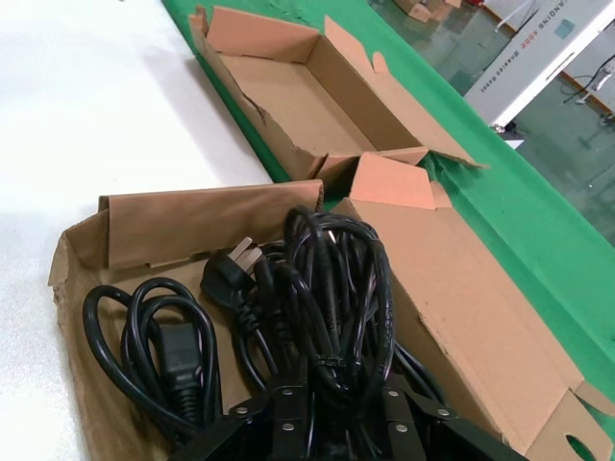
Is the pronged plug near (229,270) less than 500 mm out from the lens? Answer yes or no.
yes
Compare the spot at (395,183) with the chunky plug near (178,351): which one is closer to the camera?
The chunky plug near (178,351), it seems.
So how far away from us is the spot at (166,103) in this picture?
Its depth is about 37.9 cm.
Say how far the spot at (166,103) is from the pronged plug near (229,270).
Somewhere around 22.3 cm.
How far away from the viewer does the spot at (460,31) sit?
Maybe 489.1 cm.
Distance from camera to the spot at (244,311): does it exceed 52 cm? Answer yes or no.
no
